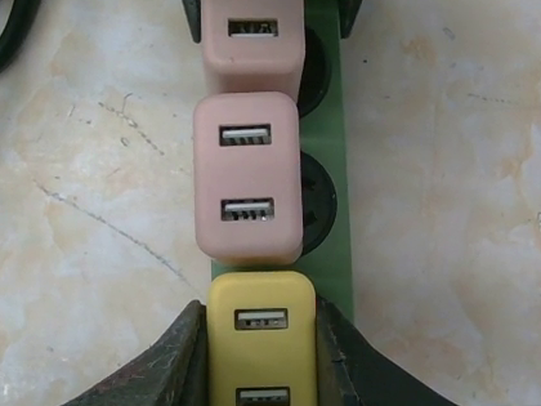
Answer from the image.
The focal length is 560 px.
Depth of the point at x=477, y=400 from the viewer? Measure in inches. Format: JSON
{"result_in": 8.6}
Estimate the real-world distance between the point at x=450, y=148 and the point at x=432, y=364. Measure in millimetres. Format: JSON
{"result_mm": 87}
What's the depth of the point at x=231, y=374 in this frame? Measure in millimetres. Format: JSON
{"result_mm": 125}
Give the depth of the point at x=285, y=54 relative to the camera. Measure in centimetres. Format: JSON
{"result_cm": 14.0}
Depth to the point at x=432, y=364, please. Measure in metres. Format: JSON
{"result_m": 0.218}
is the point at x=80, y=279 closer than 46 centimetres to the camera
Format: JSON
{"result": true}
